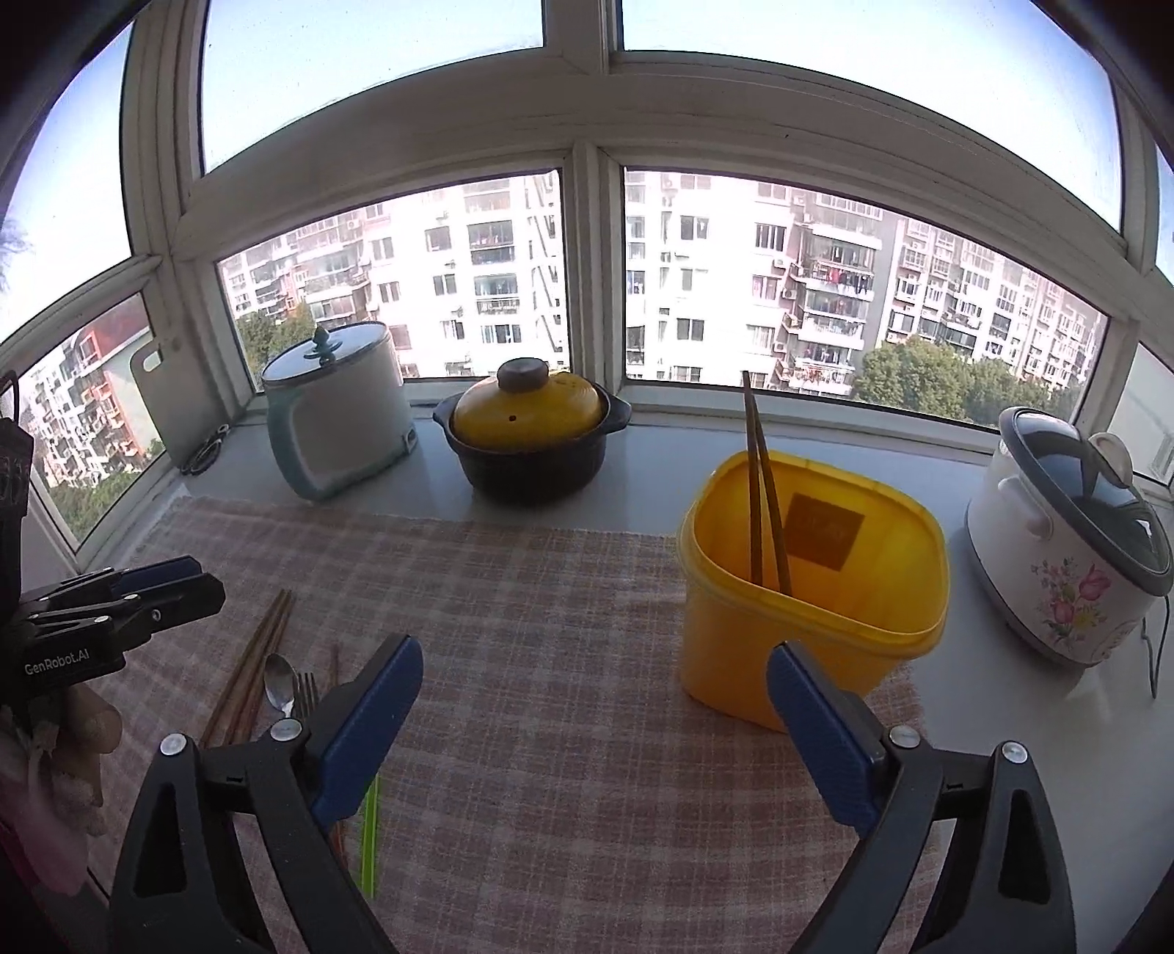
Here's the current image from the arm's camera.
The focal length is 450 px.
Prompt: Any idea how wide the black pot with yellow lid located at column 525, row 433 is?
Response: 15.8 cm

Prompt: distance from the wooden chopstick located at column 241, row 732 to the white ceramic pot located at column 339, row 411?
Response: 32.8 cm

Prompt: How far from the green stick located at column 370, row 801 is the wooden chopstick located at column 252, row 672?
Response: 16.6 cm

